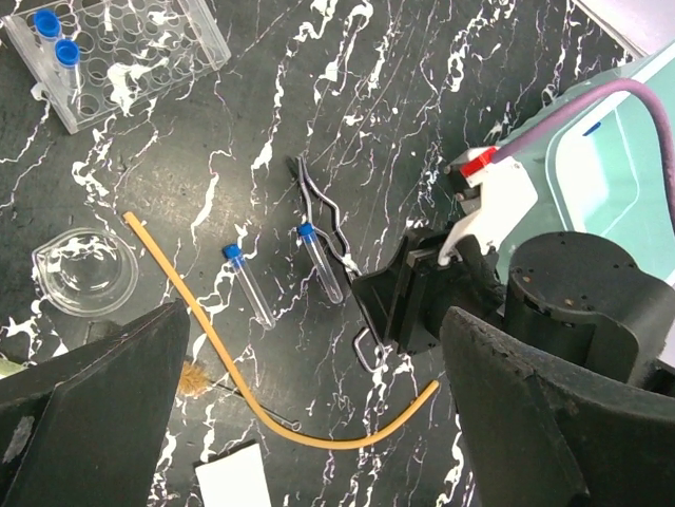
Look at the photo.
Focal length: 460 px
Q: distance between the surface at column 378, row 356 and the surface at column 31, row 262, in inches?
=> 12.9 inches.
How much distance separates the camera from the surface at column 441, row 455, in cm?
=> 53.7 centimetres.
